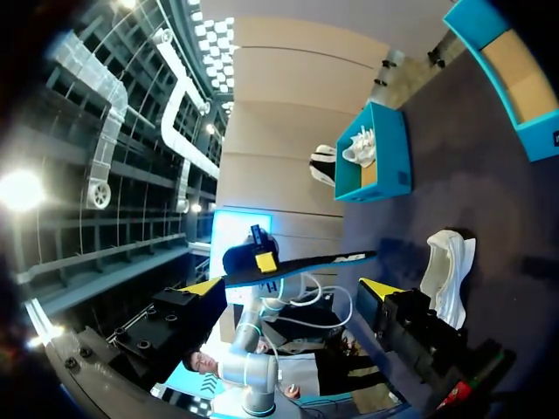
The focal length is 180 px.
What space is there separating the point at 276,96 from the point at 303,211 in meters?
1.571

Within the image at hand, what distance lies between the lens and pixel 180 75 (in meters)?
2.976

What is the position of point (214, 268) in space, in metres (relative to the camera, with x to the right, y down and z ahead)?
(-0.856, 0.592, 1.844)

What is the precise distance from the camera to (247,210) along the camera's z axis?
6.976 feet

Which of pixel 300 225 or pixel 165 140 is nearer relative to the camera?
pixel 300 225

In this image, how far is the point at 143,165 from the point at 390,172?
5579 millimetres

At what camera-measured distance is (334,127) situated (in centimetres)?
222.1

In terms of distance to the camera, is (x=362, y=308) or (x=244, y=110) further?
(x=244, y=110)

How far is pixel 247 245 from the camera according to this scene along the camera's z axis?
34.9 cm

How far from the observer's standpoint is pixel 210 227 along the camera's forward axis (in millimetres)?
6753

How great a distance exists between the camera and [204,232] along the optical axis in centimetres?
664.7

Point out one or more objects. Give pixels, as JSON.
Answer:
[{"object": "insole", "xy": [301, 260]}]

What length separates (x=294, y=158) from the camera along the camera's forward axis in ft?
7.133

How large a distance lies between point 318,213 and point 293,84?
1.688m

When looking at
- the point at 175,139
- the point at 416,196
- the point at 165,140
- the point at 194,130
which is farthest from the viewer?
the point at 194,130

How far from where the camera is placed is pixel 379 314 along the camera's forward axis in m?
0.074

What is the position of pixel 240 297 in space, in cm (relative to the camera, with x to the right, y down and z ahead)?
(-57.0, 91.5, 184.2)

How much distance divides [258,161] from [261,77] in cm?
111.4
